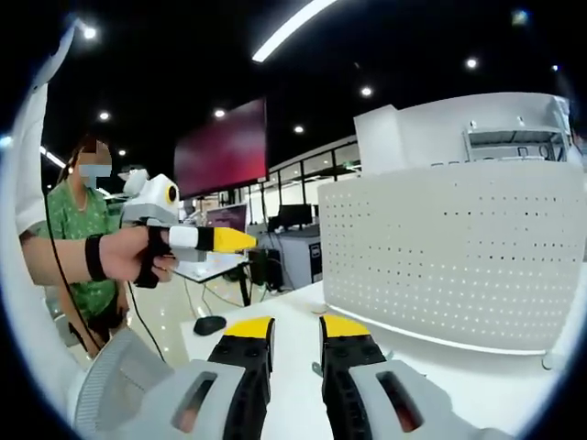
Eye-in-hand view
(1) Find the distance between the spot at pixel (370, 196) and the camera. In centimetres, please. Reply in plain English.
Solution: It's about 42cm away.
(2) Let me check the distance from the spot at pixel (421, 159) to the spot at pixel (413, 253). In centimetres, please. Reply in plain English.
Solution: They're about 263cm apart.
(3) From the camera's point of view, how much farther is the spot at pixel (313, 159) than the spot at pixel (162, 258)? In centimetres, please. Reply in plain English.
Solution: Roughly 439cm.
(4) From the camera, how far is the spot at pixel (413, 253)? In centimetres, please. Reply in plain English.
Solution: It's roughly 35cm from the lens.
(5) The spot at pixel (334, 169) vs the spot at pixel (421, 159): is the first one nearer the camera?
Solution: No
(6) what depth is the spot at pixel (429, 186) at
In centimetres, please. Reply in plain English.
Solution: It's 30cm away.
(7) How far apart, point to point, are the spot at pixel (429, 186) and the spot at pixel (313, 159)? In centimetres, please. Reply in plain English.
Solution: roughly 458cm
